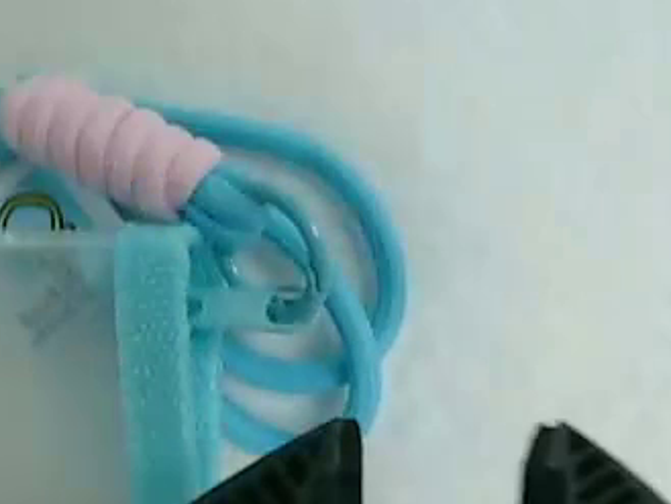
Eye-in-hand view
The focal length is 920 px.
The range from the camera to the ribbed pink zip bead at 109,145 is 17.8 centimetres.
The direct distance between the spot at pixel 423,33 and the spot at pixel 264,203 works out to 4.7 centimetres.
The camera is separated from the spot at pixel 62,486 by 19.1 centimetres.
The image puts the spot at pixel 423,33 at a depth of 18.8 centimetres.
